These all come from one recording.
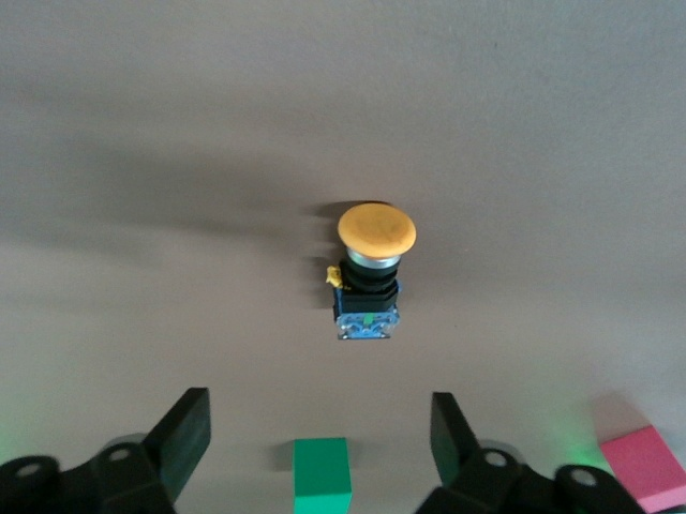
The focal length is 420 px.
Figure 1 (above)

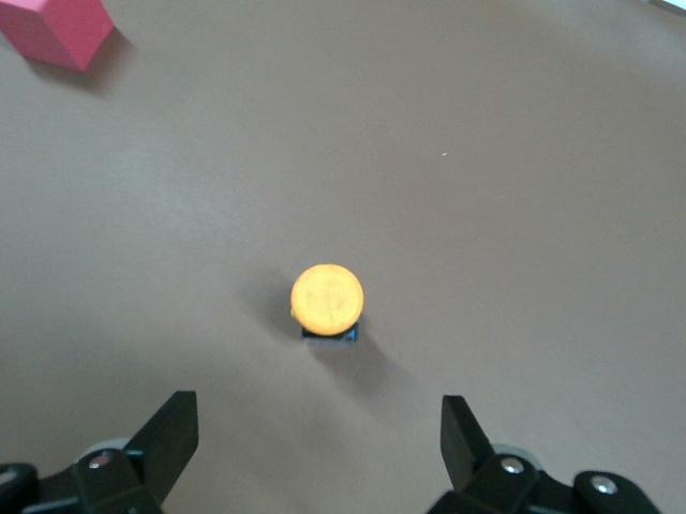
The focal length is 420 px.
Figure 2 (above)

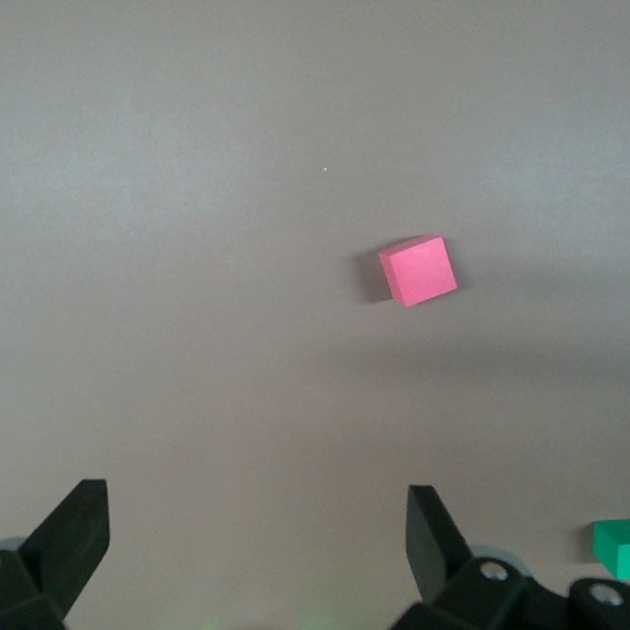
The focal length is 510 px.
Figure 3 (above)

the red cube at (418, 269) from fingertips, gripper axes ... Right: 5.7 inches / up: 3.3 inches / forward: 15.2 inches
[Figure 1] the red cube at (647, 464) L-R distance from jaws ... Right: 12.5 inches
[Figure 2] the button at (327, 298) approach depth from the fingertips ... 2.1 inches
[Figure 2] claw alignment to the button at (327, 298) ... Right: 0.0 inches / up: 1.5 inches
